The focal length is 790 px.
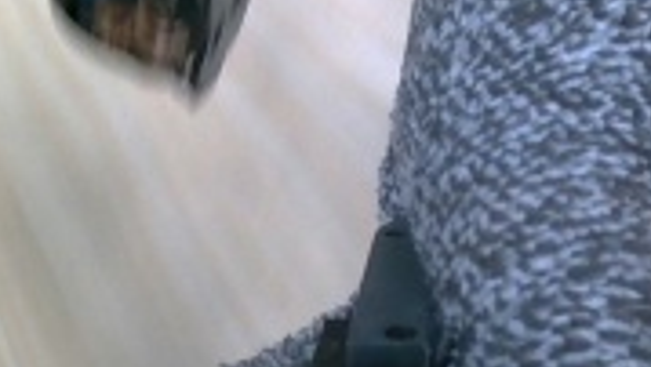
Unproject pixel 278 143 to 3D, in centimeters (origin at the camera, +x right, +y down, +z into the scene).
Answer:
(-1.3, -1.2, 24.1)

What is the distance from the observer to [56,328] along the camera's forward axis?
252mm

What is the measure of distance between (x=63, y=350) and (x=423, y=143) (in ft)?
0.614

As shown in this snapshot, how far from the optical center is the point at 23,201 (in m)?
0.285

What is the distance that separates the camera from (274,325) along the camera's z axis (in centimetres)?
21.4

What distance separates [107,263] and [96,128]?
5.3 cm

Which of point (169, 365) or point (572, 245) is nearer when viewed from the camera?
point (572, 245)

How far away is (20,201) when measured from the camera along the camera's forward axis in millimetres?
285

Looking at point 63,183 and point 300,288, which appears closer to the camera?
point 300,288

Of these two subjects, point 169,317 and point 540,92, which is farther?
point 169,317

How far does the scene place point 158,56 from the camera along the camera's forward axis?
151 mm

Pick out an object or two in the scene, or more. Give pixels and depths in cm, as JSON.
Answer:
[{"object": "grey speckled knitted sock", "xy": [634, 158], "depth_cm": 7.6}]

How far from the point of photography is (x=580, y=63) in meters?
0.080

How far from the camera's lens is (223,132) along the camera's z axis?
0.254 metres

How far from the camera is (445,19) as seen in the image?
9.2 cm

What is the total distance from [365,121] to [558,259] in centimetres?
15.8

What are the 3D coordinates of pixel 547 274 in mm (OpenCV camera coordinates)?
(21, 9, 73)

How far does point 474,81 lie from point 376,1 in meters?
0.168
